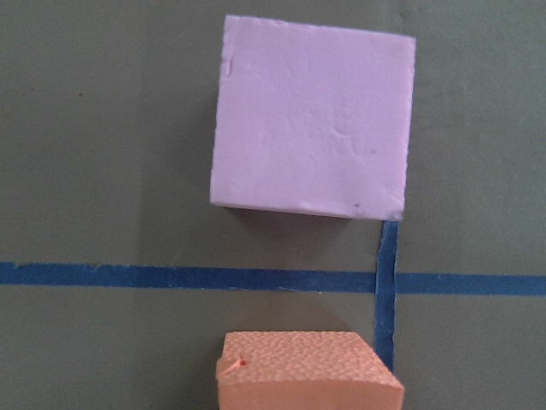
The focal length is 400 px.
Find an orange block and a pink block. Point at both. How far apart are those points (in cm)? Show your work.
Orange block: pixel (307, 372), depth: about 13.1 cm
Pink block: pixel (312, 127), depth: about 12.6 cm
Gap across the image: about 8.0 cm
Depth gap = 13.1 - 12.6 = 0.5 cm
Straight-line distance = sqrt(gap across the image^2 + depth gap^2) = sqrt(8.0^2 + 0.5^2) = 8.0 cm
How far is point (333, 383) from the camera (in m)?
0.12
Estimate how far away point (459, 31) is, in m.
0.19
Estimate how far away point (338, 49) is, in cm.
12.7
